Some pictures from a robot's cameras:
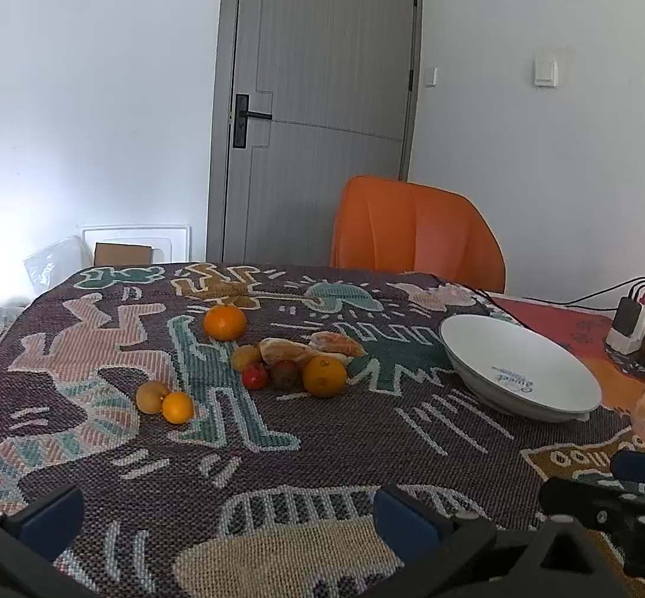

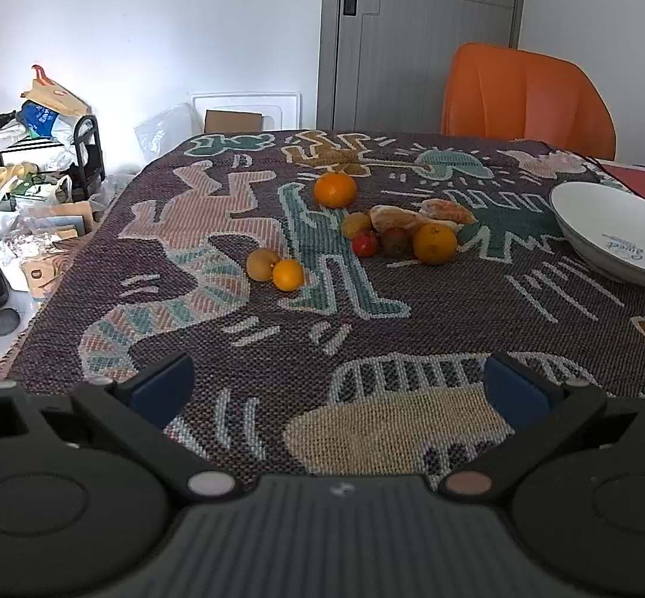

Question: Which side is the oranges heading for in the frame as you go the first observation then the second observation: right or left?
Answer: right

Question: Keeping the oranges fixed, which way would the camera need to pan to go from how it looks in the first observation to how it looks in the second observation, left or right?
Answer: left

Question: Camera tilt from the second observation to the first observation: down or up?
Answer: up

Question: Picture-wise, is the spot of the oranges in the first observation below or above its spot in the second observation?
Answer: below

